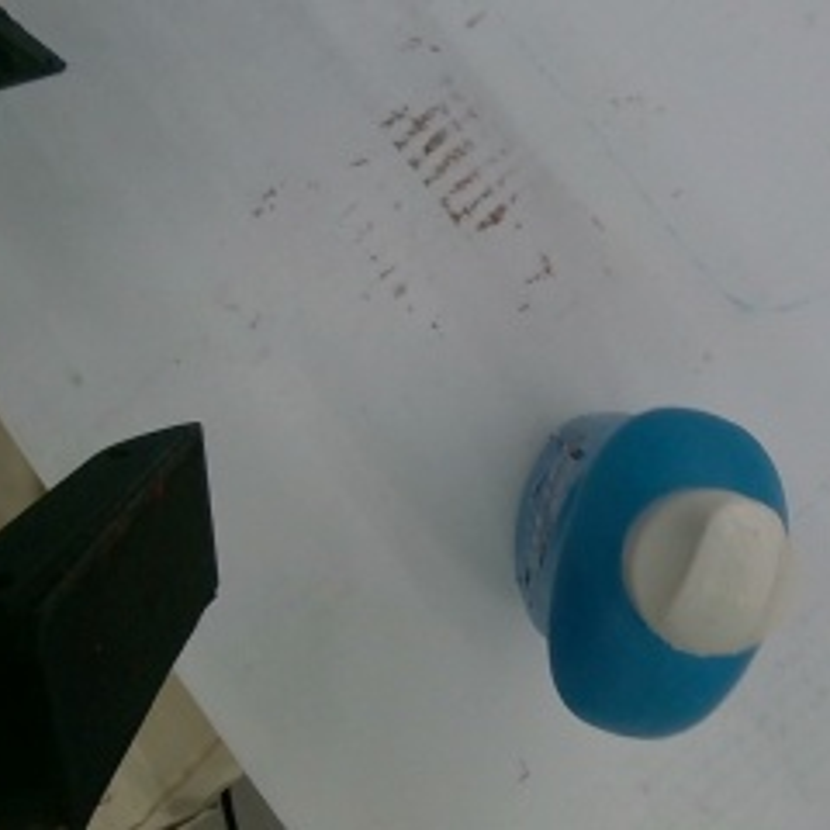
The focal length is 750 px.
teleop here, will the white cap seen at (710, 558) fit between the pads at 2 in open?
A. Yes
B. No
A
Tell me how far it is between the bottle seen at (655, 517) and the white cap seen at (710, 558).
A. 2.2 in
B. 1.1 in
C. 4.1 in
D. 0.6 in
D
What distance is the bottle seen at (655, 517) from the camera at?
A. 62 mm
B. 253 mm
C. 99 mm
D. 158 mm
D
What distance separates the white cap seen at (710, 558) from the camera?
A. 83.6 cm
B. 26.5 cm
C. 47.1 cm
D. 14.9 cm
D
